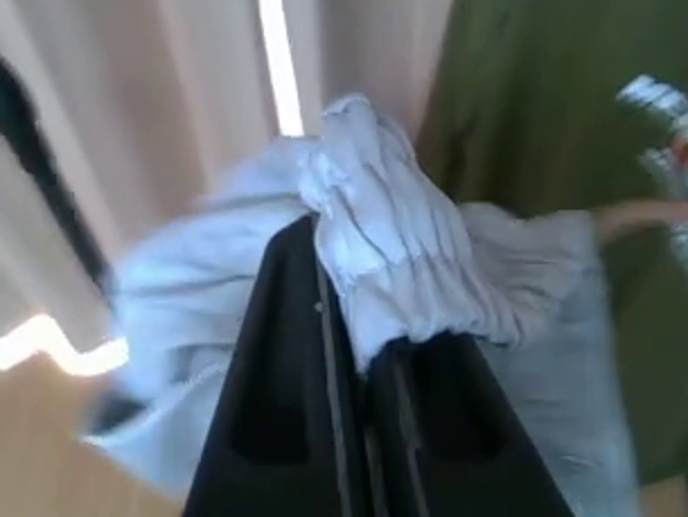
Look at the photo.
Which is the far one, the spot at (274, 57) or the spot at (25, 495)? the spot at (25, 495)
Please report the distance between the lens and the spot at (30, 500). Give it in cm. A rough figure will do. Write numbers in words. one hundred sixteen centimetres
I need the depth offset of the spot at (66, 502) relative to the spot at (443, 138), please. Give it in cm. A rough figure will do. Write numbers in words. forty-six centimetres
